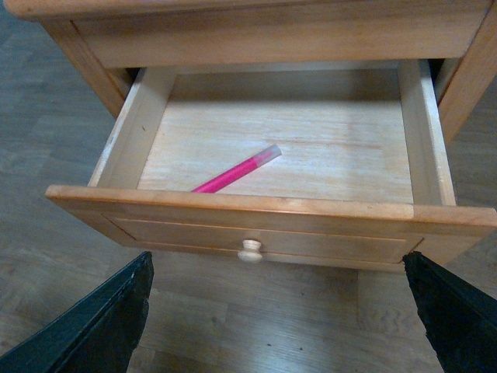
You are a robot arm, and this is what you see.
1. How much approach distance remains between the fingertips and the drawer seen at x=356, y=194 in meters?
0.224 meters
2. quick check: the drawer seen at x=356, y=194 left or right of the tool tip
right
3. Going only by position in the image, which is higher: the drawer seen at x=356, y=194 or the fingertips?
the drawer seen at x=356, y=194
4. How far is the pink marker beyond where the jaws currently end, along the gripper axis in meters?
0.270 meters
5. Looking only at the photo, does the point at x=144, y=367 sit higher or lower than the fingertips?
lower
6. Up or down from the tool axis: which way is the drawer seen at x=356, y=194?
down
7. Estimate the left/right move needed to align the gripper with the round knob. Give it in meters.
left by 0.006 meters
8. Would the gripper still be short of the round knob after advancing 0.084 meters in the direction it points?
yes
